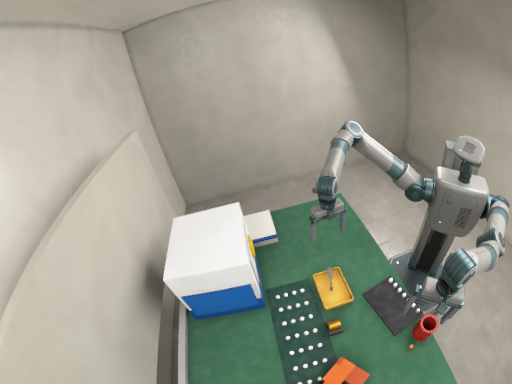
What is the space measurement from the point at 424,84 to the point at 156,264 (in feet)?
11.316

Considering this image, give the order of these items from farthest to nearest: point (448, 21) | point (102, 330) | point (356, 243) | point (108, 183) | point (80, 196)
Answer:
1. point (448, 21)
2. point (356, 243)
3. point (108, 183)
4. point (80, 196)
5. point (102, 330)

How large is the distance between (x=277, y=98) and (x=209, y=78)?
797mm

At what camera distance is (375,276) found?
3.258 feet

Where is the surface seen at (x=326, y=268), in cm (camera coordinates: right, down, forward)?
(35.8, 38.8, 110.8)

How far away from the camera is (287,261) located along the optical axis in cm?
120.1

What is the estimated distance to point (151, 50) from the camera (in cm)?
199.2

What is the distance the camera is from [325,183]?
81.8cm

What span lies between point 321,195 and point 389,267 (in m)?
0.579

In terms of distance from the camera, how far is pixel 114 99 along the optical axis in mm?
1618

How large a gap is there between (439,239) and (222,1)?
2789 mm

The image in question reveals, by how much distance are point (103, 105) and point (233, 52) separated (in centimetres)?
143.0

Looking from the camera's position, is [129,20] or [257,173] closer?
[129,20]

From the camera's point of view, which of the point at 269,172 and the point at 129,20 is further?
the point at 269,172

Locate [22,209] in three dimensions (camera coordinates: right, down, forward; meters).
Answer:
(-0.969, 0.073, 0.623)

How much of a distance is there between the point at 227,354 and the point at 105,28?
255.4 cm

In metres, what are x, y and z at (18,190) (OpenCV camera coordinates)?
(-0.989, -0.006, 0.614)

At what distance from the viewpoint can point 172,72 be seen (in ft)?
7.132

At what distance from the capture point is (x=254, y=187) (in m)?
3.136

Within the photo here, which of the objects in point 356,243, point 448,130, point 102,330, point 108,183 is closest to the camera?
point 102,330

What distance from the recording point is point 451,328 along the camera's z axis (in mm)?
1099

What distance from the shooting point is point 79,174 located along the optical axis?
1080mm
